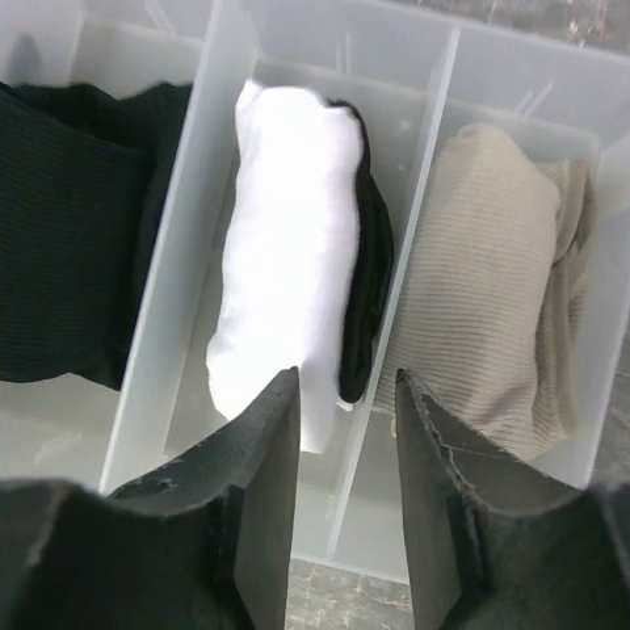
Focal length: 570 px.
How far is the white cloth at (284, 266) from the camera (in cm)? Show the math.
True span ~ 4.2 cm
Opposite edges: (221, 259), (351, 274)
Span in pixels = sqrt((351 - 221)**2 + (274 - 259)**2) = 131 px
Distance = focal length * true span / span in pixels = 570 * 4.2 / 131 = 18.3 cm
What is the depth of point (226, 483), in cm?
7.6
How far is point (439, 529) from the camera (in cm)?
7.0
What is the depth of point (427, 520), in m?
0.081
